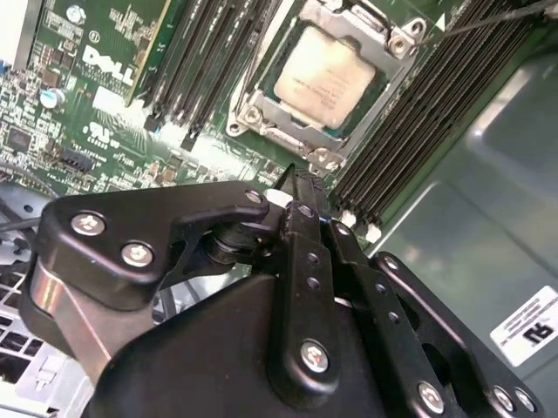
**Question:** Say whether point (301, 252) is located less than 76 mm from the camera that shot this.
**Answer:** No.

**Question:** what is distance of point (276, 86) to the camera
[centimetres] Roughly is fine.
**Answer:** Looks like 18 cm.

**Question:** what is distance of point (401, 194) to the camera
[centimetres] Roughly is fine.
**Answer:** Looks like 23 cm.

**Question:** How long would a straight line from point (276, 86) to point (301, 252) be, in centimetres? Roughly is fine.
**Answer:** Approximately 12 cm.

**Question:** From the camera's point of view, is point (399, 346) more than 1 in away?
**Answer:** Yes.

